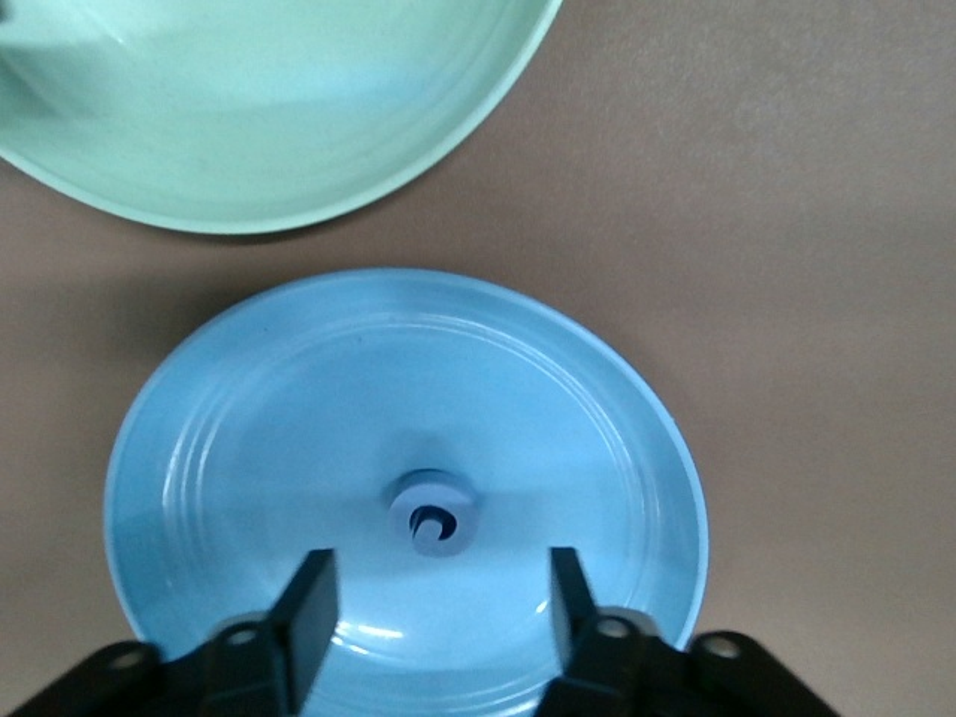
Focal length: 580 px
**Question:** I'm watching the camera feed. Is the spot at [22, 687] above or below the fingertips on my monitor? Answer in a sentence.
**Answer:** In the frame, the spot at [22, 687] is below the fingertips.

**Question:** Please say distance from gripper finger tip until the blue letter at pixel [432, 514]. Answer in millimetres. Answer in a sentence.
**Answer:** The straight-line distance between the gripper tips and the blue letter at pixel [432, 514] is 33 mm.

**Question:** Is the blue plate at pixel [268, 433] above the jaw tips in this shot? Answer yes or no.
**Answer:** Yes.

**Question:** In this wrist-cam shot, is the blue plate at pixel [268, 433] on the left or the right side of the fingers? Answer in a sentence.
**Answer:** Relative to the end effector, the blue plate at pixel [268, 433] falls on the left.

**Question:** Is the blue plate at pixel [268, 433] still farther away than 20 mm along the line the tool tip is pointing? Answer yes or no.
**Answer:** Yes

